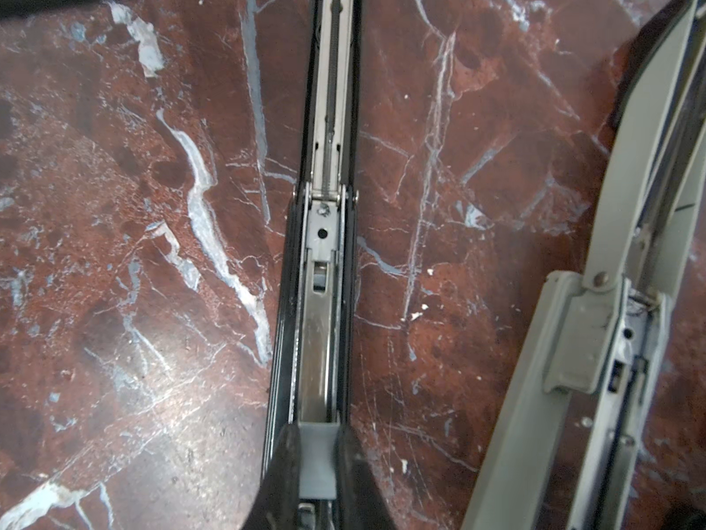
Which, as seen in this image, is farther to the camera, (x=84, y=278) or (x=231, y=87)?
(x=231, y=87)

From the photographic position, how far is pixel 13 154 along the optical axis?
0.413ft

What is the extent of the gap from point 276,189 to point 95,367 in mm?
112

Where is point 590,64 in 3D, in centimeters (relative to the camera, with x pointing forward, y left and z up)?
(17.2, -12.0, 9.6)

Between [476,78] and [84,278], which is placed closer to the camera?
[84,278]

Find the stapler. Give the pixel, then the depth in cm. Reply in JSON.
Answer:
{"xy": [319, 331], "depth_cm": 10.8}

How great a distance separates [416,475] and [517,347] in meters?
0.070

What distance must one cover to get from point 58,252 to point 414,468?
0.187 meters

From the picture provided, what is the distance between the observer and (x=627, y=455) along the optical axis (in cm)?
11.6

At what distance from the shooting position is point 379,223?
0.146 metres

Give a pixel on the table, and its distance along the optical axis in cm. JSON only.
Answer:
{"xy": [84, 275], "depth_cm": 12.4}

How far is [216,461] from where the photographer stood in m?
0.122

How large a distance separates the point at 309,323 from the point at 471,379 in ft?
0.266

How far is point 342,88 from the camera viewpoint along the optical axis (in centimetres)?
12.4

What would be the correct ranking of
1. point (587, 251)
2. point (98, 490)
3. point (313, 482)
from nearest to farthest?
1. point (313, 482)
2. point (98, 490)
3. point (587, 251)

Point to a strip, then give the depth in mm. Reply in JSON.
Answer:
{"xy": [316, 467], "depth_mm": 90}

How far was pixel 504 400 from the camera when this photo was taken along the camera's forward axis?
0.143m

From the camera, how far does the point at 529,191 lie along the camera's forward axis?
158 mm

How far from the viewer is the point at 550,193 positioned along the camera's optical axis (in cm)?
15.9

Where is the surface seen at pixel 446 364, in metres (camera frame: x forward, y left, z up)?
(0.142, -0.041, -0.042)
